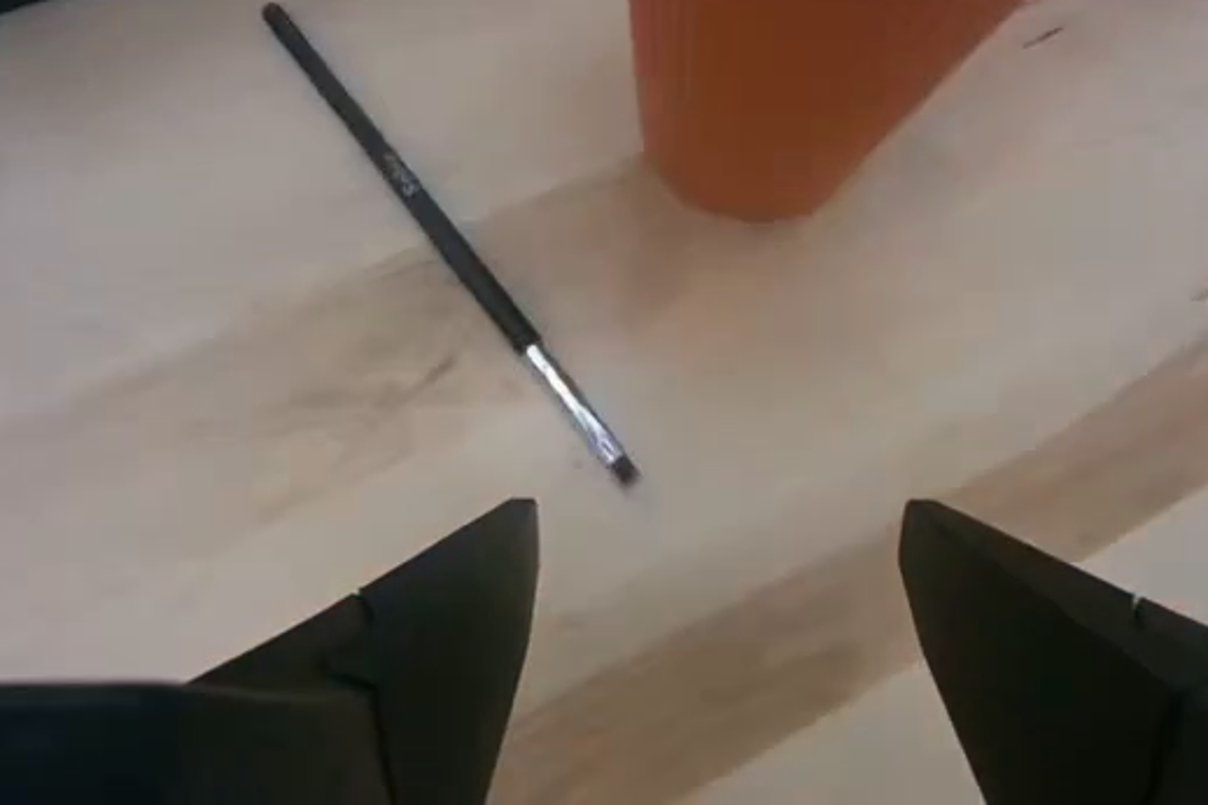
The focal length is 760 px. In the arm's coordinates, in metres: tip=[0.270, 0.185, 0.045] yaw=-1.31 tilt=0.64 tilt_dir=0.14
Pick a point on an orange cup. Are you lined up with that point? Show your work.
Orange cup: pixel (794, 54)
Spot straight below the gripper: (693, 552)
Error right in the image: about 0.007 m
Error up in the image: about 0.066 m
Image right, in the arm's axes = (cos(yaw), sin(yaw)) = (cos(-1.31), sin(-1.31)) = (0.258, -0.966)
Image up, in the arm's axes = (-sin(yaw), cos(yaw)) = (0.966, 0.258)
Move = error right * image right + error up * image up = 0.007 * (0.258, -0.966) + 0.066 * (0.966, 0.258) = (0.066, 0.010) m
New position = tip + move = (0.270, 0.185) + (0.066, 0.010) = (0.336, 0.195) m
Length of the move = sqrt(0.066^2 + 0.010^2) = 0.067 m
Lined up (within 0.02 m)? 0.067 >= 0.02, so no
